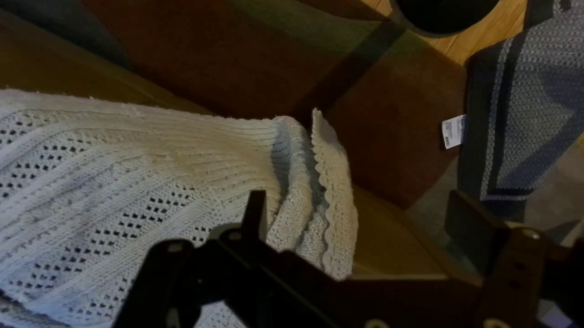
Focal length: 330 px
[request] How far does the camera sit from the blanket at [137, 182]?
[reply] 360 mm
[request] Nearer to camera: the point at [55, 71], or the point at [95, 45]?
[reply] The point at [55, 71]
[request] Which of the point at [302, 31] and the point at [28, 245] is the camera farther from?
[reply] The point at [302, 31]
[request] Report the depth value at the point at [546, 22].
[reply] 1031 mm
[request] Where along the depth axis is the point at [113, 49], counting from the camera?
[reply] 1030 mm
